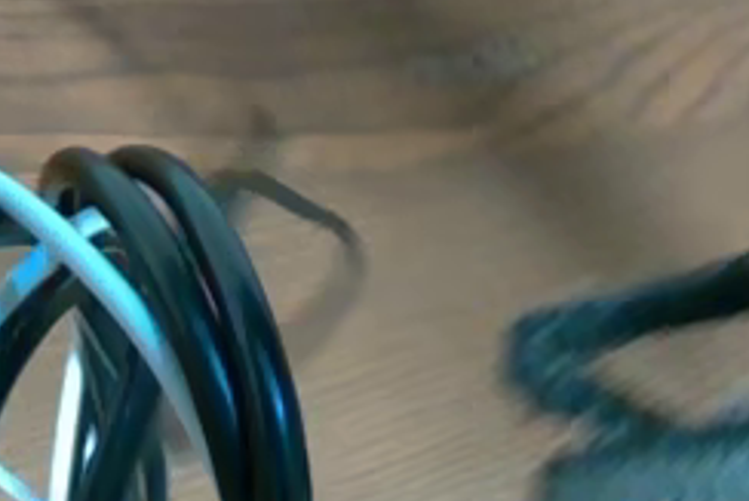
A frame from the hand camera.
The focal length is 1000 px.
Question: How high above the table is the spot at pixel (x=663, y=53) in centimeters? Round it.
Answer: 0 cm

